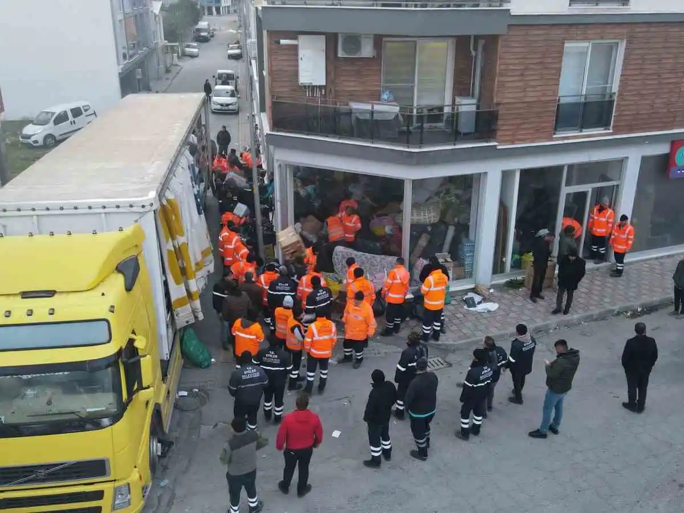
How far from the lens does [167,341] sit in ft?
30.7

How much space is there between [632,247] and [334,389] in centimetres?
919

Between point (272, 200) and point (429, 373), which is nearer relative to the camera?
point (429, 373)

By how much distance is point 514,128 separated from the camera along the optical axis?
12.8 metres

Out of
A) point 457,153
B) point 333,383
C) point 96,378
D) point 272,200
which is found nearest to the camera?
point 96,378

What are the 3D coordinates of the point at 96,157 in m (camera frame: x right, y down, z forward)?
(-4.41, -1.77, 11.43)

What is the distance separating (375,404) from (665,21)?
422 inches

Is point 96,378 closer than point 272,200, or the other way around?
point 96,378

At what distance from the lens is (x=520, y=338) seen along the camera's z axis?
935 centimetres

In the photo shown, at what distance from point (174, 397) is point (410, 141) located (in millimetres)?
6440

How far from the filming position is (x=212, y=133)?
30910mm

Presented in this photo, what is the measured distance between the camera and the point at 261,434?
9411 millimetres

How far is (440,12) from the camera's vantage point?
11.7m

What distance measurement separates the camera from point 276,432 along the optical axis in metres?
9.52

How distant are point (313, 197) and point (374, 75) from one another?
2.99 m

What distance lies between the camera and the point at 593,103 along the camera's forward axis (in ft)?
44.1

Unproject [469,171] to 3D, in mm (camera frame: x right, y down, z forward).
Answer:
(2626, -1743, 12953)

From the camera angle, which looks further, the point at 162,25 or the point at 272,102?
the point at 162,25

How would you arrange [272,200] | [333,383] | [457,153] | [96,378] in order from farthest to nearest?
1. [272,200]
2. [457,153]
3. [333,383]
4. [96,378]

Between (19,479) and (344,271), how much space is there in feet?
25.1

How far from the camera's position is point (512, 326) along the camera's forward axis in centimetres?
1237

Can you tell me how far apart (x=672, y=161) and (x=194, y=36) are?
64.4 meters

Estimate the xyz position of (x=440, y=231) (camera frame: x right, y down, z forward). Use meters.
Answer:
(2.16, -0.55, 13.74)
